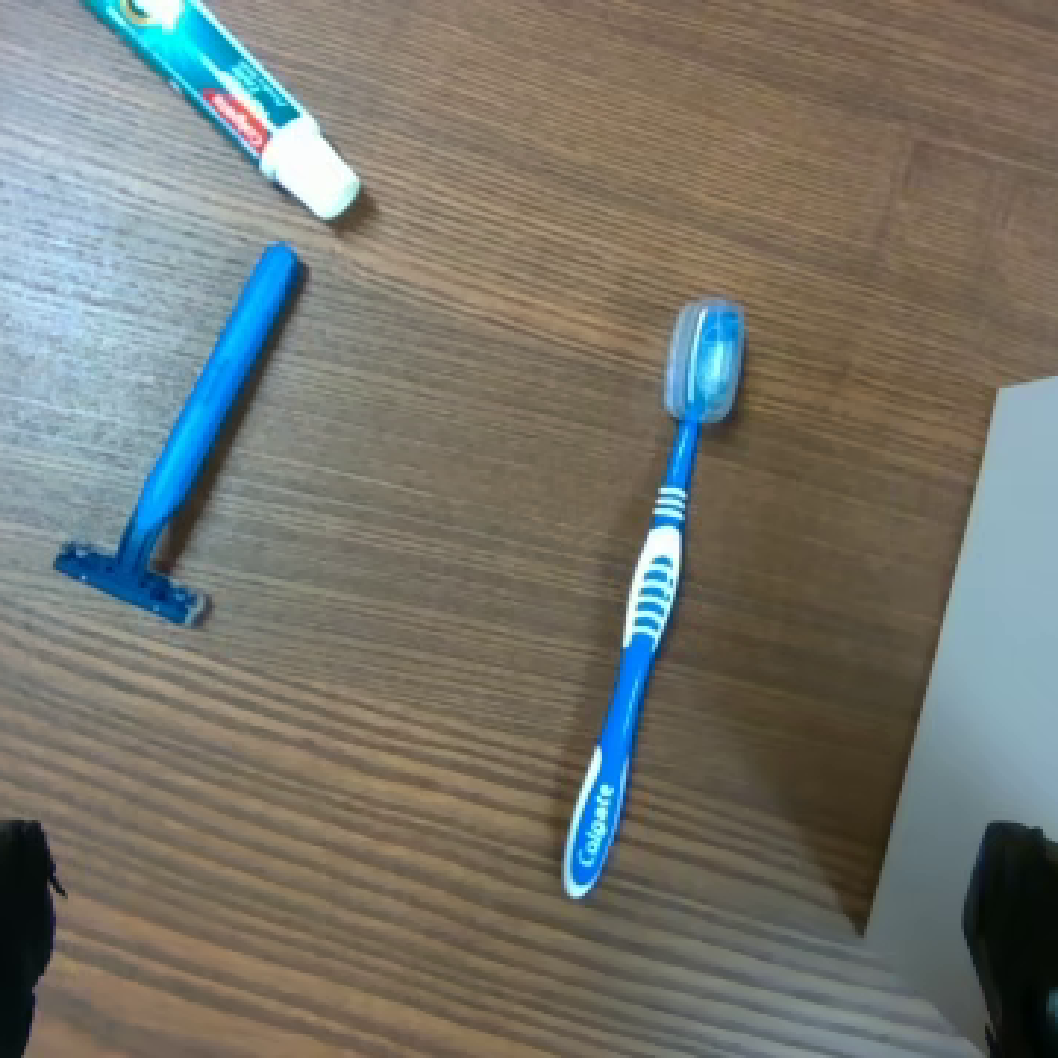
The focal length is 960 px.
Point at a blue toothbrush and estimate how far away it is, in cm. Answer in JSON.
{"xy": [706, 339], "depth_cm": 27.7}
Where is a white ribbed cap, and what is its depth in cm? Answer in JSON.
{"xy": [301, 163], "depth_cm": 26.8}
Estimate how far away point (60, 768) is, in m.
0.28
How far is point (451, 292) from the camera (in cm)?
29.1
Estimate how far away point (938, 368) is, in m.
0.31
